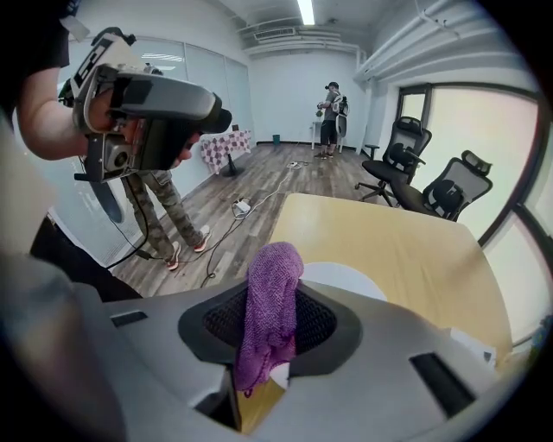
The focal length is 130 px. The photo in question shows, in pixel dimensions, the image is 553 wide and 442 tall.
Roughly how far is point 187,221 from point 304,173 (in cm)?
185.2

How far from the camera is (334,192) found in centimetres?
165.8

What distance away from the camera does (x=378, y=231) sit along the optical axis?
206 mm

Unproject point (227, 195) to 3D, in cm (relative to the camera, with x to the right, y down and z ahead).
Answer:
(-64.0, -29.7, 174.7)

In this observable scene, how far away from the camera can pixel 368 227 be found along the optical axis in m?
0.217

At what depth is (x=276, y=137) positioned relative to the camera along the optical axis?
3.678 m

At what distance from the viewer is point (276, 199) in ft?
5.255

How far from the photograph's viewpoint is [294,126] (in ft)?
11.043

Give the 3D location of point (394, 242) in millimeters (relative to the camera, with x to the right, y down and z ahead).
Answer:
(219, 46, 184)

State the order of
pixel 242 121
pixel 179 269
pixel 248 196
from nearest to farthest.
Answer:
pixel 179 269 → pixel 248 196 → pixel 242 121

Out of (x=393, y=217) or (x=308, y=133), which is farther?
(x=308, y=133)

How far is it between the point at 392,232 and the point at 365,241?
74 mm

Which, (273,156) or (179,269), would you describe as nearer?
(179,269)

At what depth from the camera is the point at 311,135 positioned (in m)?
3.410

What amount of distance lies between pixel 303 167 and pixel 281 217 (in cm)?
231.5

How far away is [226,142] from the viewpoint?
64.42 inches

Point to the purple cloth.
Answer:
[272,293]

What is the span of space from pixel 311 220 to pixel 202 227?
4.367ft
